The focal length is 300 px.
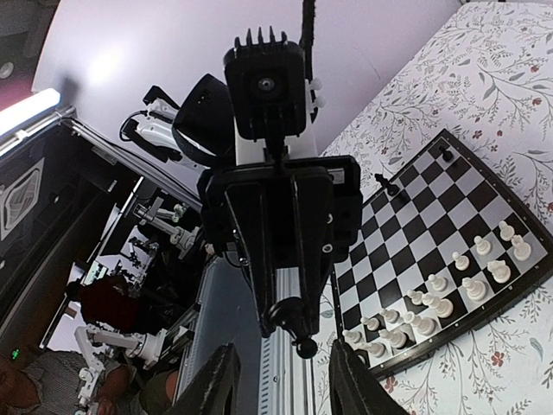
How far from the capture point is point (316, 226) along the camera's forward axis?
138mm

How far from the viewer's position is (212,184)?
0.538ft

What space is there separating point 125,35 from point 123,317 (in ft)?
7.758

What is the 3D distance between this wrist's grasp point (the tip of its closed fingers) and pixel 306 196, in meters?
0.078

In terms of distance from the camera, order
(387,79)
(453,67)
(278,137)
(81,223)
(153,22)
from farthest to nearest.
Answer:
(81,223)
(387,79)
(153,22)
(453,67)
(278,137)

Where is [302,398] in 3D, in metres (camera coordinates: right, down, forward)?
(0.035, 0.273, 0.356)

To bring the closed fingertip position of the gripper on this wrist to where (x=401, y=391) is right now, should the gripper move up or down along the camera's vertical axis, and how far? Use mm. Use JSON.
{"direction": "down", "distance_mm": 145}

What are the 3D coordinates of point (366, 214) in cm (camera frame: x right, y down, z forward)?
(14.2, 1.5, 45.6)

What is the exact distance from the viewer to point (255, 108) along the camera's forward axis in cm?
13.3

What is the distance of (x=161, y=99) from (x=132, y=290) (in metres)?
2.571

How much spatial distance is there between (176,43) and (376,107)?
0.544 m

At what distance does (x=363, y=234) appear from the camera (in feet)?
1.431

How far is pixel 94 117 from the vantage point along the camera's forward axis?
77.6 cm

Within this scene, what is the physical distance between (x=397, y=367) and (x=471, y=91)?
43.6 cm

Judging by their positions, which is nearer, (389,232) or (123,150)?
(389,232)

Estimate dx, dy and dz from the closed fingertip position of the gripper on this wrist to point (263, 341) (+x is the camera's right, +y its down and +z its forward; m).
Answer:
(-0.028, 0.206, 0.424)

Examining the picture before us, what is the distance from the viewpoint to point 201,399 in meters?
0.061

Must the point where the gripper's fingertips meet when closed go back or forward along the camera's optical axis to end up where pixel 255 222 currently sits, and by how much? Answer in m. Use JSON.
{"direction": "forward", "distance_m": 0.049}

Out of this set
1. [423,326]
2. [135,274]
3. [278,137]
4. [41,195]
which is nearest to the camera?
[278,137]

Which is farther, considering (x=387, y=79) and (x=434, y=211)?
(x=387, y=79)

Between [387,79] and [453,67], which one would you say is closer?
[453,67]

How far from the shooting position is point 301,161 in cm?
17.7

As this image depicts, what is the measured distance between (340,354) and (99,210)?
4.830m

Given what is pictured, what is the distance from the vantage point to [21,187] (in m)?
2.471

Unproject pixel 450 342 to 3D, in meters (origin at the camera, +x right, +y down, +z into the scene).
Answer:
(0.175, 0.139, 0.241)

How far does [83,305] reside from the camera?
6.597 ft

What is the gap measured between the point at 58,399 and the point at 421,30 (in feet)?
5.829
